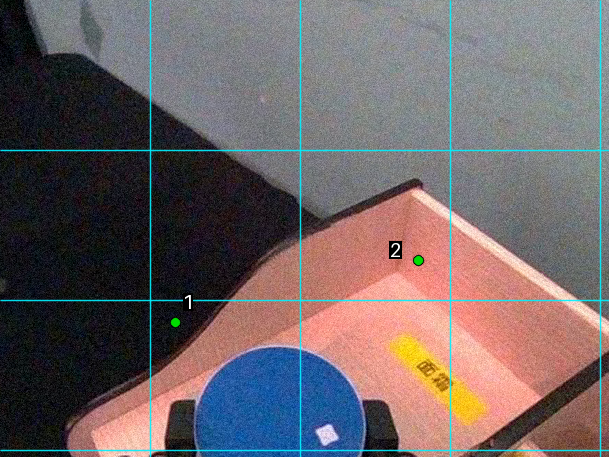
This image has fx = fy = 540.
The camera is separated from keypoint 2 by 10.8 inches.
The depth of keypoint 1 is 14.7 inches.
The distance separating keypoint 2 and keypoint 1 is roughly 7.2 inches.
